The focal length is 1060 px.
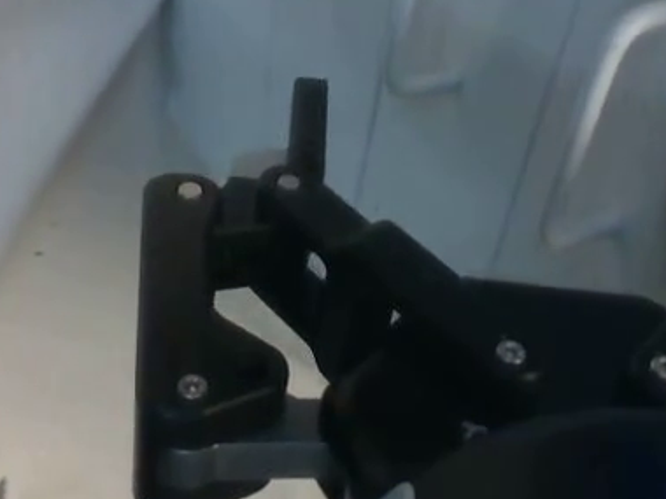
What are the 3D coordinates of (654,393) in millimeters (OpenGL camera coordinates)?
(45, -20, -147)

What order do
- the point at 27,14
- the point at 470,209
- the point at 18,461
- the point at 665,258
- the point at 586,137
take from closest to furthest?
1. the point at 586,137
2. the point at 665,258
3. the point at 470,209
4. the point at 27,14
5. the point at 18,461

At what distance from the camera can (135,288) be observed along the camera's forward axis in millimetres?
617

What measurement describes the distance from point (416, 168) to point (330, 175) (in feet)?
0.206

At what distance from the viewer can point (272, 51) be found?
432 mm

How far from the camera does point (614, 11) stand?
10.36 inches

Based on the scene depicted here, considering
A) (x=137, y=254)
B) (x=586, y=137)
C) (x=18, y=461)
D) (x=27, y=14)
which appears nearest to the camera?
(x=586, y=137)

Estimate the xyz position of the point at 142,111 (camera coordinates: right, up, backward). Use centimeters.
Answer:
(-9.5, 6.9, -54.0)

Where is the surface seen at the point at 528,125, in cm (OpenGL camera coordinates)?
(5.5, 3.5, -30.2)

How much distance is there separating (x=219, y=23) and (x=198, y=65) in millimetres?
36

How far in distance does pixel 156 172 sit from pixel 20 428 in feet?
0.616

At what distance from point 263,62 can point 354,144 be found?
7.3 centimetres

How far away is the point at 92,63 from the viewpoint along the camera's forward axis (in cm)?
49.5

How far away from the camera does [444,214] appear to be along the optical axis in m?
0.350

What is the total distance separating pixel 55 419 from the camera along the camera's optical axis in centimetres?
65.3

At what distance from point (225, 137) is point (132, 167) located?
86mm

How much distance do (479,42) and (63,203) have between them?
30.4cm

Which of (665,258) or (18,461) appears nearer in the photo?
(665,258)

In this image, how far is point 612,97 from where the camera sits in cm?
26.6

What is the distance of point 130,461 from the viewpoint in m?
0.717

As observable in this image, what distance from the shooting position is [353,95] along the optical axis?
384 mm

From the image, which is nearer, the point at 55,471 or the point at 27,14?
the point at 27,14

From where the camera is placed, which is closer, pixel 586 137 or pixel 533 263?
pixel 586 137
